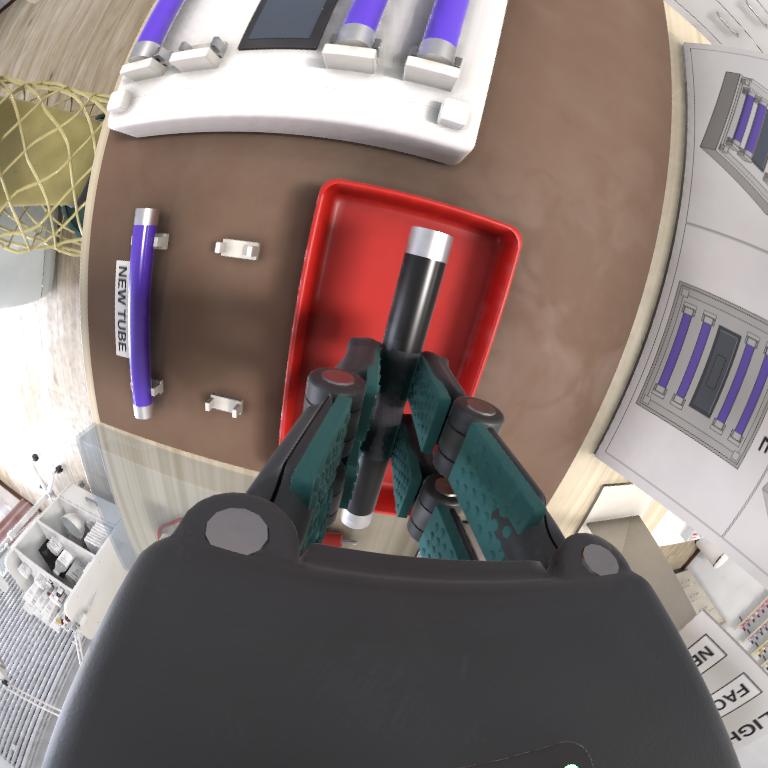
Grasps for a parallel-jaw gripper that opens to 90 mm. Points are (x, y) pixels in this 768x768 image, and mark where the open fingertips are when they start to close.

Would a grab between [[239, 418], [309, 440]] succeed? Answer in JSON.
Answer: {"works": false, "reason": "blocked"}

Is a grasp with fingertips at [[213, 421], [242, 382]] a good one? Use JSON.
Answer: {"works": true}

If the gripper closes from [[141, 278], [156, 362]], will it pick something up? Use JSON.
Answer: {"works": false, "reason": "too_narrow"}

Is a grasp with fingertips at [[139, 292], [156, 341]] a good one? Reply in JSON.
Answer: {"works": false, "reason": "too_narrow"}

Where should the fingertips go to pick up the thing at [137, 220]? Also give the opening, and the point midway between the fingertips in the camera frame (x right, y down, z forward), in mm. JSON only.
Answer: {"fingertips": [[119, 326], [180, 314]], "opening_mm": 58, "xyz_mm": [-155, -41, 175]}

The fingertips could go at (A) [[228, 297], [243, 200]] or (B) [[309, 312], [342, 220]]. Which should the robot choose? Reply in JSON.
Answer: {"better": "A", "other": "misses"}

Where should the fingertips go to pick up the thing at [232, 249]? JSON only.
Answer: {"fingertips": [[212, 248], [270, 241]]}

